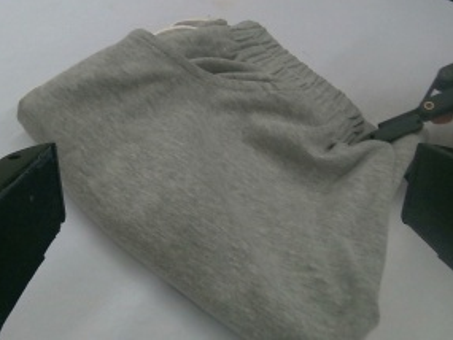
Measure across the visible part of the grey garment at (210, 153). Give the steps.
True size ≈ 20.7 cm
Edges: (81, 62), (380, 272)
Size in pixels = √((380 - 81)² + (272 - 62)²) = 365 px
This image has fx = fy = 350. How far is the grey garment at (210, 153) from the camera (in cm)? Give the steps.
Depth = focal length · true size / size in pixels = 350 · 20.7 / 365 = 19.8 cm
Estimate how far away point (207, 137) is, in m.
0.216
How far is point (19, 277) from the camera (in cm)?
7.2
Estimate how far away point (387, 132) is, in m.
0.219
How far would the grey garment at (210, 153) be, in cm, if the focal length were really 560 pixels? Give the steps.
Depth = focal length · true size / size in pixels = 560 · 20.7 / 365 = 31.8 cm
